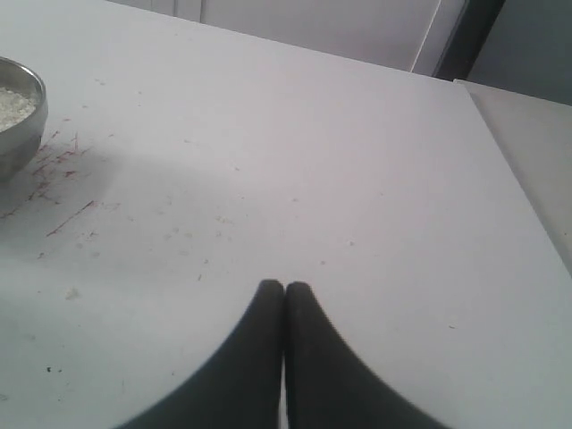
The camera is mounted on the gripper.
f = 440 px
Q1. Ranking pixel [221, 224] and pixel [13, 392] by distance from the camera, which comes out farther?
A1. pixel [221, 224]

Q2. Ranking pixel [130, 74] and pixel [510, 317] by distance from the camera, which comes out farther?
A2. pixel [130, 74]

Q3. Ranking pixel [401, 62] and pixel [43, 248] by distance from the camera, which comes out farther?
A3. pixel [401, 62]

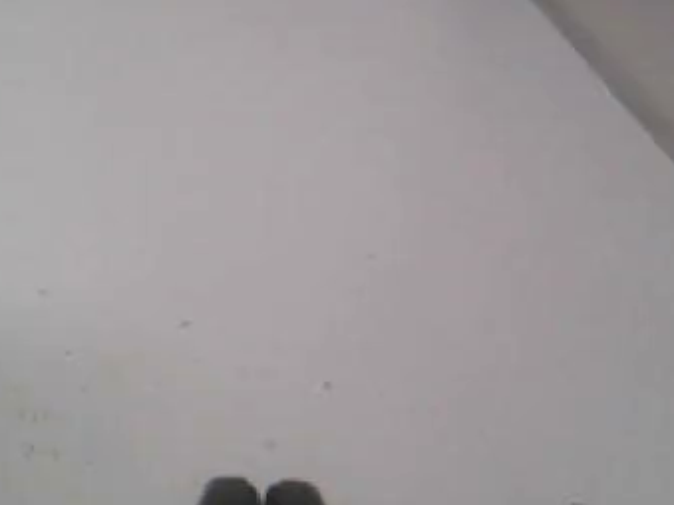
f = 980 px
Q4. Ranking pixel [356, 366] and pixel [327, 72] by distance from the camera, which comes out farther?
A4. pixel [327, 72]

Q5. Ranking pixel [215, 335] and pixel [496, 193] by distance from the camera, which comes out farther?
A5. pixel [496, 193]

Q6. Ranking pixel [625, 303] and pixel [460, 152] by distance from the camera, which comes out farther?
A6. pixel [460, 152]

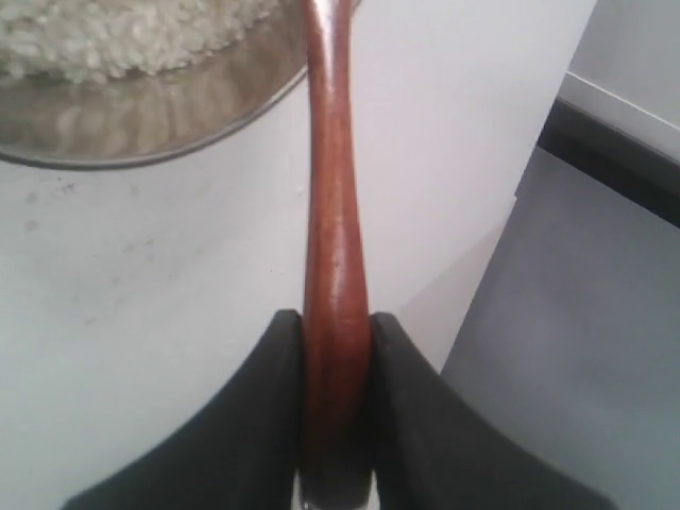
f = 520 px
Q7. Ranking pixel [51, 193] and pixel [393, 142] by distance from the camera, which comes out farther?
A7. pixel [393, 142]

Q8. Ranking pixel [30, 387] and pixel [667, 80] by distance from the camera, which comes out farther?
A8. pixel [667, 80]

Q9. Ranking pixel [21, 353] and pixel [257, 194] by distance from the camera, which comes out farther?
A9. pixel [257, 194]

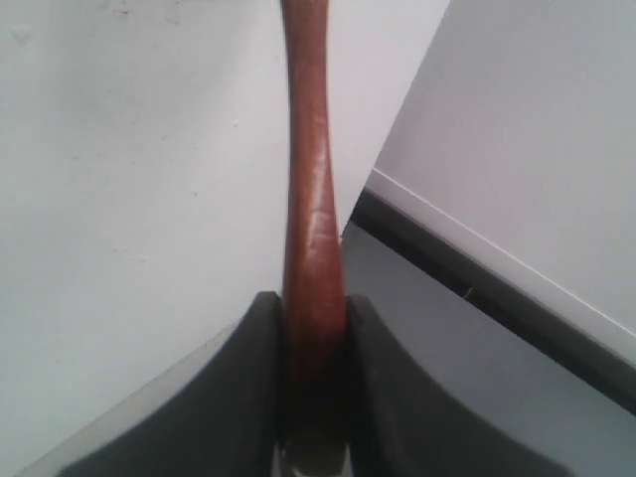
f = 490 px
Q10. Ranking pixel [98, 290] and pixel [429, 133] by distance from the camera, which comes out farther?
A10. pixel [429, 133]

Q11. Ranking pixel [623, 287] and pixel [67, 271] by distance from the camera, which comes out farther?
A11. pixel [623, 287]

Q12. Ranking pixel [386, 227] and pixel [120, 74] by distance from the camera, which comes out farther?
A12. pixel [386, 227]

